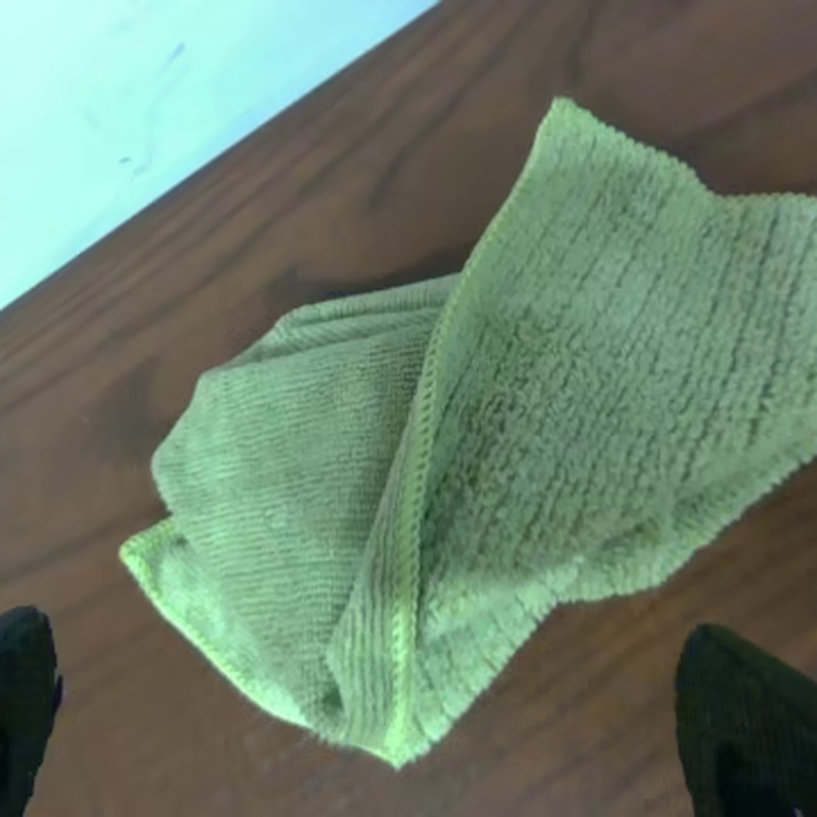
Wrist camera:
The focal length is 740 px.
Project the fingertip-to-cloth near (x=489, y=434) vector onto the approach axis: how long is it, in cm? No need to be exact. 7 centimetres in the pointing direction.
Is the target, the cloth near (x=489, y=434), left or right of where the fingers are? Right!
